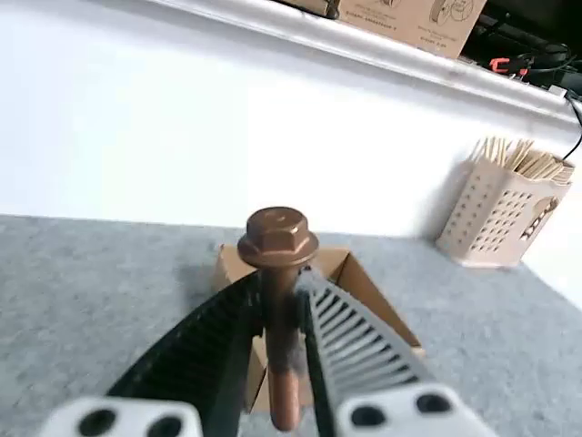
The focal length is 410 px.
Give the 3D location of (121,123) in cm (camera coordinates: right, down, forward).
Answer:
(-17.4, -9.7, 42.4)

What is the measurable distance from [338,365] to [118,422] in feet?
0.14

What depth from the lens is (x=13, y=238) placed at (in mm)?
400

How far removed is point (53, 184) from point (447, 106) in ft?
1.59

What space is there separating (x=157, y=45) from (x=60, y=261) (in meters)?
0.23

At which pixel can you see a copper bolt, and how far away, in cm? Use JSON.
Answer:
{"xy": [276, 238], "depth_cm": 10.4}

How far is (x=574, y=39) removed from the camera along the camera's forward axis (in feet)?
3.25

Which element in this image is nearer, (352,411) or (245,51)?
(352,411)

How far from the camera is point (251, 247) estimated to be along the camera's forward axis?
107 millimetres

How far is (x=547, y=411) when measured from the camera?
39.6cm

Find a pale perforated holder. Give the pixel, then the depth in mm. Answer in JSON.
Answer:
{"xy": [505, 213], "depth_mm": 581}

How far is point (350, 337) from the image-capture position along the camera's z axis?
96 millimetres

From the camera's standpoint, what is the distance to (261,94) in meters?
0.46

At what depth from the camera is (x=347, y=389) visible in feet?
0.26

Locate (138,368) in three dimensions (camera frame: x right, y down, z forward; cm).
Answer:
(-3.2, 3.2, 8.7)

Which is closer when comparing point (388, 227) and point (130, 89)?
point (130, 89)

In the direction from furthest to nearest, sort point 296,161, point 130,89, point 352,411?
point 296,161
point 130,89
point 352,411

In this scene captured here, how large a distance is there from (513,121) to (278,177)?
361 mm

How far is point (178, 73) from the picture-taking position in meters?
0.42
